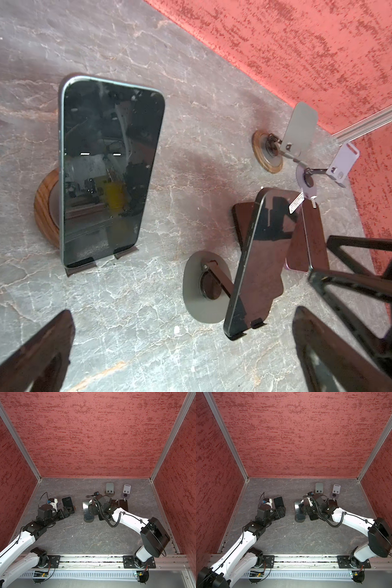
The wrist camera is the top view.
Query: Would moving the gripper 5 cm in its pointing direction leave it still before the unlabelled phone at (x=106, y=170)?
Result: Yes.
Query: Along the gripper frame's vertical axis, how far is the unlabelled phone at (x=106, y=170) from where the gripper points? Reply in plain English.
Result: Target offset 3.0 cm up.
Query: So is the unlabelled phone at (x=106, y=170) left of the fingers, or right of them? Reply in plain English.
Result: The unlabelled phone at (x=106, y=170)? left.
